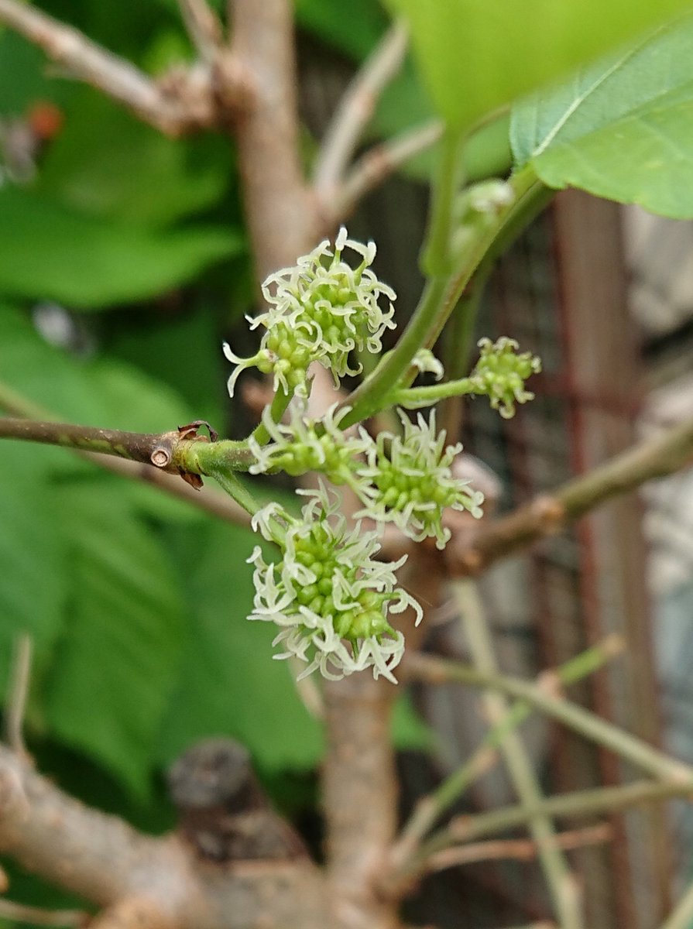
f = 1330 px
How much length does the mulberry flower cluster near 380,470 have (centimeters)? Answer in JSON. -> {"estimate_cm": 4.6}
Set the gripper width for the mulberry flower cluster near 380,470: how wide is it (centimeters)? Answer in JSON. -> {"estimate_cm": 2.4}
How about the small green bud cluster near 329,591, does it exceed 3.3 cm across? Answer in JSON. -> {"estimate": false}
Guess how far the small green bud cluster near 329,591 is from the lens. I need it in centimeters. Answer in JSON. -> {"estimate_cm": 13.8}
